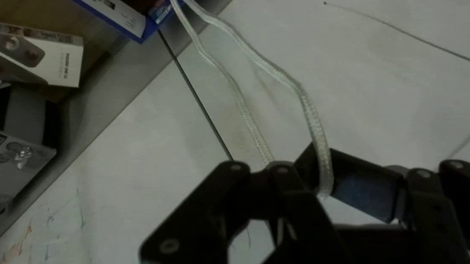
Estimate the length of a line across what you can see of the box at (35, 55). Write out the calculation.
Physical size ~ 12.2 cm
Edges: (34, 83), (36, 29)
Size in the image = sqrt((36 - 34)**2 + (83 - 29)**2) = 54 px
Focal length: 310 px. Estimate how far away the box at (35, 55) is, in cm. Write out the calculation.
Distance = focal length * physical size / size in the image = 310 * 12.2 / 54 = 70.0 cm
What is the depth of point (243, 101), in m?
0.475
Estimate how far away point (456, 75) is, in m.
0.328
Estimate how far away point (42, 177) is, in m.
0.732
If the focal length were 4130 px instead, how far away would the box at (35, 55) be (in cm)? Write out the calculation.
Distance = focal length * physical size / size in the image = 4130 * 12.2 / 54 = 933.1 cm
